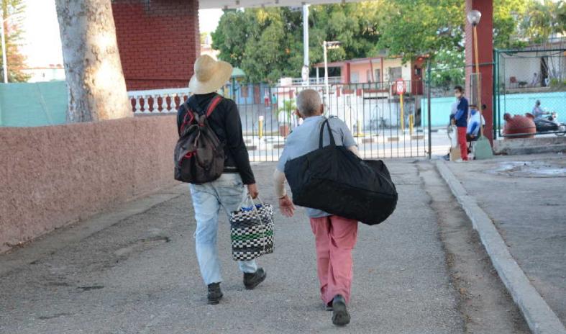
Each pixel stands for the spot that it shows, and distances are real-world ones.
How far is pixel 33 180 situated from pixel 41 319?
3565 mm

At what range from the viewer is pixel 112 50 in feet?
43.4

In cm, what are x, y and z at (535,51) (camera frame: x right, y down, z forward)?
(571, -261, 1738)

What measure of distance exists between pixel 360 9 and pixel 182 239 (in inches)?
1747

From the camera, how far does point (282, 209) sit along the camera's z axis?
5.88 meters

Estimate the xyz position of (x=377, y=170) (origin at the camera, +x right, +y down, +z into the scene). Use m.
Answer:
(0.68, 0.02, 5.51)

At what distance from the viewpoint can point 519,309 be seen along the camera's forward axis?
225 inches

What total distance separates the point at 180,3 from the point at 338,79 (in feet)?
128

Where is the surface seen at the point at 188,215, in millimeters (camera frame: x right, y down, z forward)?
(-1359, 700, 11086)

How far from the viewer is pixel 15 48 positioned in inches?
1901

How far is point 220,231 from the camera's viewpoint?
9641mm

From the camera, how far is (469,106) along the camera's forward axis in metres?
18.3

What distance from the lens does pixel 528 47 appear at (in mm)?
36406

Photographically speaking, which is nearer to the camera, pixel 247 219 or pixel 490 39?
pixel 247 219

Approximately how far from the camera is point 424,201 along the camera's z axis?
39.0 feet

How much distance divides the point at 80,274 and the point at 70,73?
20.9ft

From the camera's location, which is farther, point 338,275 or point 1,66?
point 1,66

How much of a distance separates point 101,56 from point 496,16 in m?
33.7

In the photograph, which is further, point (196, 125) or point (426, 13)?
point (426, 13)

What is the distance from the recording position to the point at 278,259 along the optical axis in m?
7.80

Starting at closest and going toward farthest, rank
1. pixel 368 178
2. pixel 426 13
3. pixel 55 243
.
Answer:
pixel 368 178 < pixel 55 243 < pixel 426 13

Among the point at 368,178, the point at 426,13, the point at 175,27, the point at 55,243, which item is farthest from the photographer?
the point at 426,13

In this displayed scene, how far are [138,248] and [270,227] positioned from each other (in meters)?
3.01
